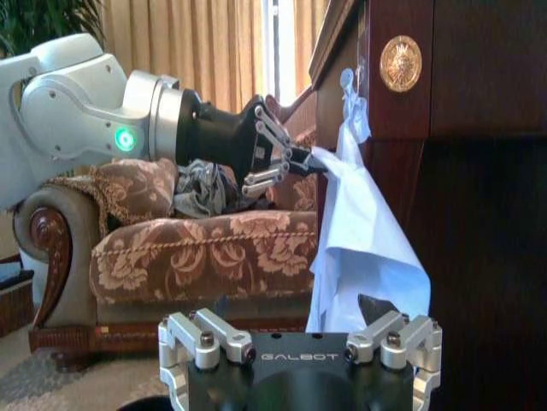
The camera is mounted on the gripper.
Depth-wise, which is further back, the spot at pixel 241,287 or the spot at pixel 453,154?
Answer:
spot at pixel 241,287
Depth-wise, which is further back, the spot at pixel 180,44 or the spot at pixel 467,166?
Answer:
spot at pixel 180,44
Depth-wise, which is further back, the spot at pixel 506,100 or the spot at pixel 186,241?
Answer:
spot at pixel 186,241
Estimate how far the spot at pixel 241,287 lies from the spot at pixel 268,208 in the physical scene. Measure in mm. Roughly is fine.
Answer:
614
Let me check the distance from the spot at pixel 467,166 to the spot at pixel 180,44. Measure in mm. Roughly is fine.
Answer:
2593
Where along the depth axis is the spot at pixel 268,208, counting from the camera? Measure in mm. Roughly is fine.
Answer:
1596
